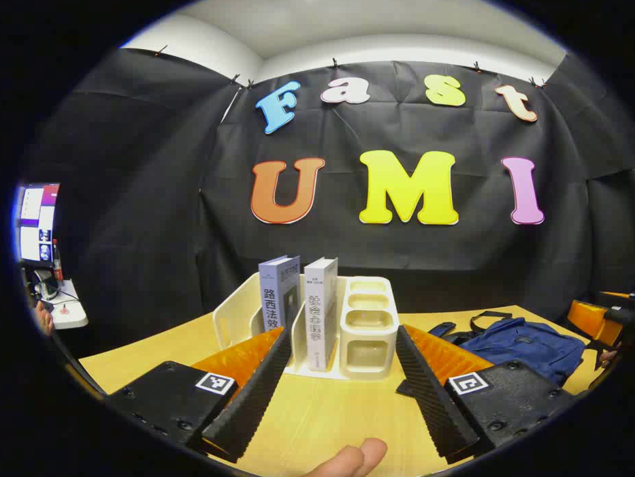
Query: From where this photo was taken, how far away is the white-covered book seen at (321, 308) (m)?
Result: Looks like 0.330m.
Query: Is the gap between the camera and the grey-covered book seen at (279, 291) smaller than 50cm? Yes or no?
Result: yes
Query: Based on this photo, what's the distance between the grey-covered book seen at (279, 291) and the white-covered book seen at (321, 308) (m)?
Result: Roughly 0.078m in a straight line.
